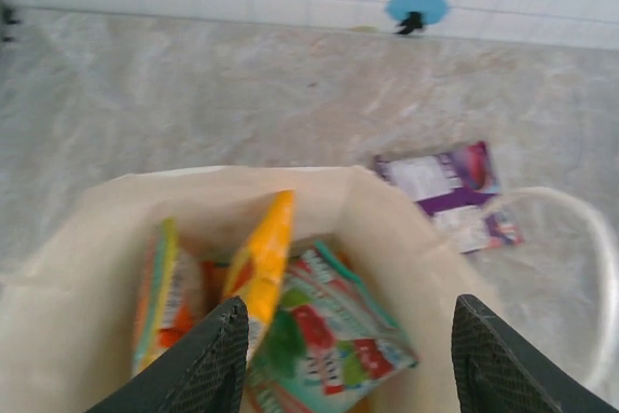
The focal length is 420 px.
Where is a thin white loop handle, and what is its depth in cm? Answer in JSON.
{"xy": [605, 273], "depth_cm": 49.5}
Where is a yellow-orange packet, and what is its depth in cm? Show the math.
Pixel: (264, 256)
Endpoints: (229, 265), (283, 279)
Size in the image = √((283 − 229)² + (279 − 265)²) = 56 px
Actual size ≈ 3.6 cm
Depth = focal length × actual size / size in the image = 420 × 3.6 / 56 = 27.0 cm
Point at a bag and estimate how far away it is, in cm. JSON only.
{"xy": [86, 224], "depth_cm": 20.8}
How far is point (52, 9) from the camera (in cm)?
56.4
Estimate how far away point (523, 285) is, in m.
0.48
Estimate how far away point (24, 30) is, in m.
0.54
